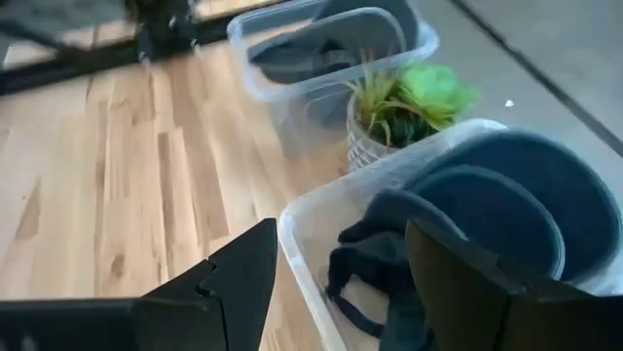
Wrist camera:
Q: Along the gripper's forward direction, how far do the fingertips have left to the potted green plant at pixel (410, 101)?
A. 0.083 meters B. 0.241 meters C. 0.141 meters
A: B.
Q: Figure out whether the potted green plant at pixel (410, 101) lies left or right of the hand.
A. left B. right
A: B.
